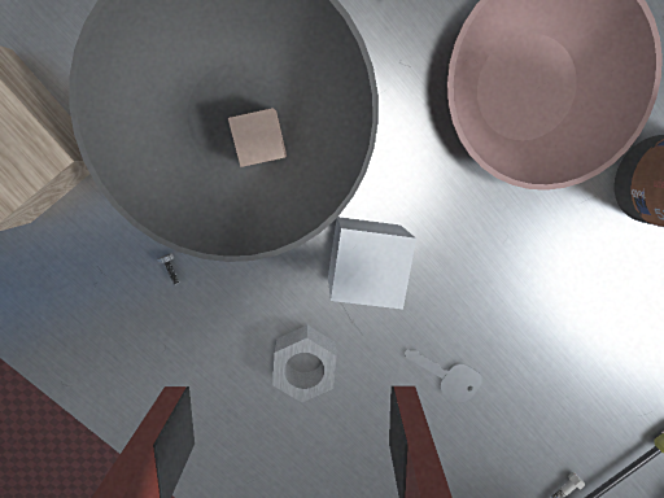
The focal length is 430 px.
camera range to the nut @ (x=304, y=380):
283mm
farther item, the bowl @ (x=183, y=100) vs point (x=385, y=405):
point (x=385, y=405)
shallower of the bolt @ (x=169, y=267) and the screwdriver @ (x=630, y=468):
the bolt
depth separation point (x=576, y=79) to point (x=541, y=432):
59mm
